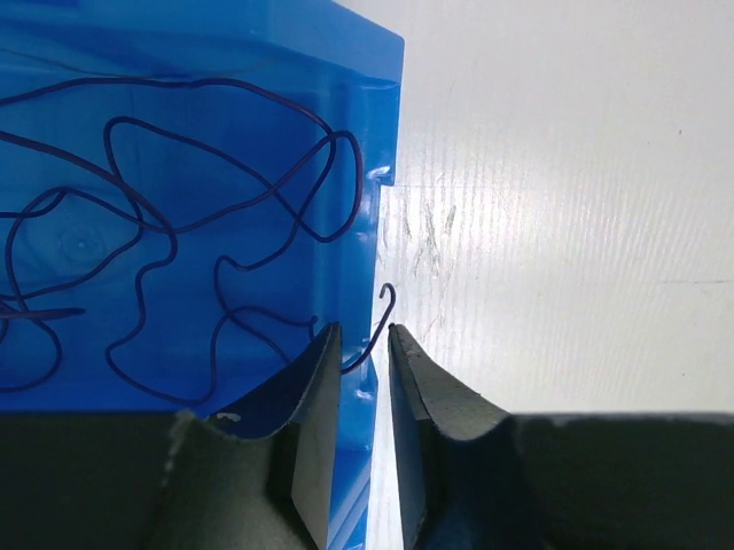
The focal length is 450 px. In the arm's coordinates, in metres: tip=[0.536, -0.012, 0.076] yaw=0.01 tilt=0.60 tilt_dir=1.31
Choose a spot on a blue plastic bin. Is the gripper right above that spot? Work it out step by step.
Blue plastic bin: pixel (306, 50)
Where the gripper would land: (349, 309)
Error right in the image ≈ -0.016 m
Error up in the image ≈ 0.078 m
Image right, in the arm's axes = (cos(yaw), sin(yaw)) = (cos(0.01), sin(0.01)) = (1.000, 0.010)
Image up, in the arm's axes = (-sin(yaw), cos(yaw)) = (-0.010, 1.000)
Move = error right · image right + error up · image up = -0.016 · (1.000, 0.010) + 0.078 · (-0.010, 1.000) = (-0.017, 0.078) m
Target = tip + move = (0.536, -0.012) + (-0.017, 0.078) = (0.519, 0.066) m
Distance to move = √((-0.017)² + 0.078²) = 0.080 m
Lined up (within 0.02 m)? 0.080 ≥ 0.02, so no
